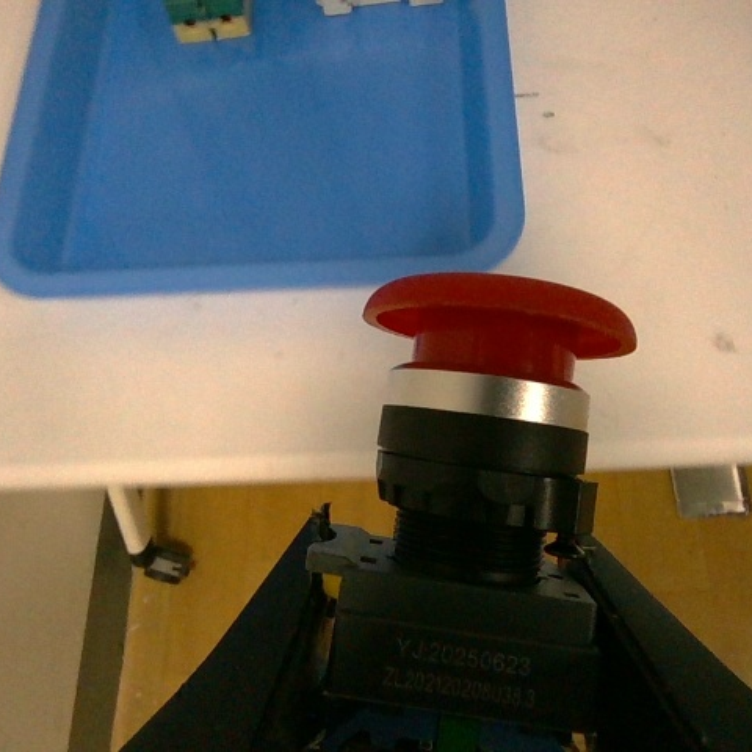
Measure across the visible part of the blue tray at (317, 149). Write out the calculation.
Physical size ≈ 27.6 cm
Opposite edges: (8, 148), (516, 148)
Size in pixels = 516 − 8 = 508 px
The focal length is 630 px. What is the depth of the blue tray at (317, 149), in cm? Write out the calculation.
Depth = focal length × physical size / size in pixels = 630 × 27.6 / 508 = 34.2 cm
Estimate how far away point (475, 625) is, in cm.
7.1
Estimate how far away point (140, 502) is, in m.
0.989
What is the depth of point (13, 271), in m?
0.317
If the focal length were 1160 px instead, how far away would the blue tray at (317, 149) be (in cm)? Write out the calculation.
Depth = focal length × physical size / size in pixels = 1160 × 27.6 / 508 = 63.0 cm
